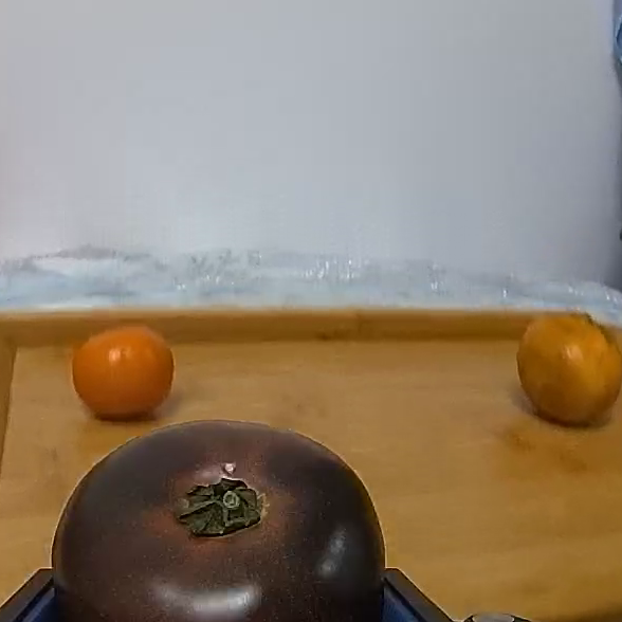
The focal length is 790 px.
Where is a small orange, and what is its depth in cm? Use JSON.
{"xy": [124, 367], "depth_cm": 31.1}
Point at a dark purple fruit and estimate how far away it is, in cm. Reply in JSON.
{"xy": [218, 558], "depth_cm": 12.4}
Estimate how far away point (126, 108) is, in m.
0.68
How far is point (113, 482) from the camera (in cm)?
13.8
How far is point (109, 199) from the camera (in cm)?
71.3
